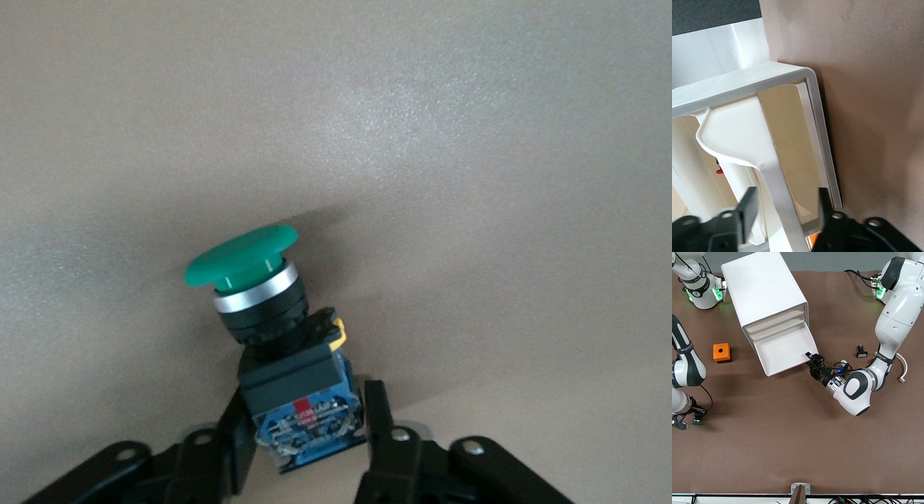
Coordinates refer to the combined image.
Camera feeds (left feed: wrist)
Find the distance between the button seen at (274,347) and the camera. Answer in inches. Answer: 5.1
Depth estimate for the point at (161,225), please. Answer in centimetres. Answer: 14.7
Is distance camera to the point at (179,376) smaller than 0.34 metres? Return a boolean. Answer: true
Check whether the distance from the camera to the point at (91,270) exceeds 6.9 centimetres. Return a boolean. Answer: true
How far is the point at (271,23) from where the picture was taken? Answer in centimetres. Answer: 13.8
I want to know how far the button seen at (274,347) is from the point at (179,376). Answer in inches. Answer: 2.1
